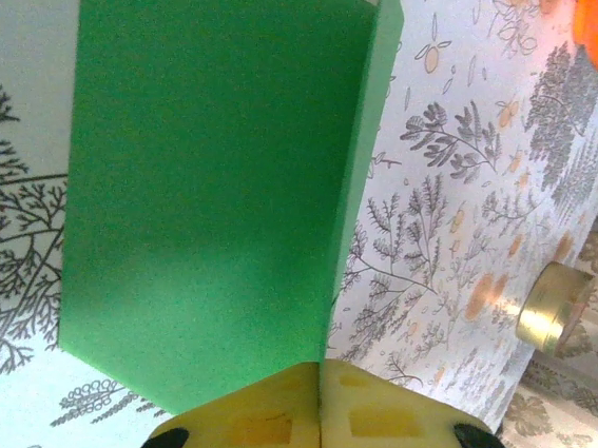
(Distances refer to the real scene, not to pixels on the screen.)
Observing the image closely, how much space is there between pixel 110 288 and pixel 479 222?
0.219 m

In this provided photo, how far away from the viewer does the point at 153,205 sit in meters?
0.093

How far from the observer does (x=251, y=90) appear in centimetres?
9.6

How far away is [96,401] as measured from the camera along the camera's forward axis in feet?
0.355

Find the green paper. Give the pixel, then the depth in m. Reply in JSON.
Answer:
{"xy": [203, 187], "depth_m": 0.096}

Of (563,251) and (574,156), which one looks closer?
(574,156)

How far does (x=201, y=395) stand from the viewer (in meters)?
0.113

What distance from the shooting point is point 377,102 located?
0.446ft

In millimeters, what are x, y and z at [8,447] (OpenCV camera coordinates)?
(-68, 52, 96)

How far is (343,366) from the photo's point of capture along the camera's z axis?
0.085 m

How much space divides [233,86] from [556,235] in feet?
1.402

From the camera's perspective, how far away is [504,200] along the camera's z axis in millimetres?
267

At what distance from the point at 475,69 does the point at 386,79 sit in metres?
0.068

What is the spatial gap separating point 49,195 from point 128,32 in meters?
0.036

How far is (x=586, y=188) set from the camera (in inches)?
17.20

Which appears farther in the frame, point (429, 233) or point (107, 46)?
point (429, 233)

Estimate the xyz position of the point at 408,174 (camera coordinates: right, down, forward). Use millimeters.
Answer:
(47, -21, 174)

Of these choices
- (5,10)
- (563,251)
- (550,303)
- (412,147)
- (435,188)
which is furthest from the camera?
(563,251)
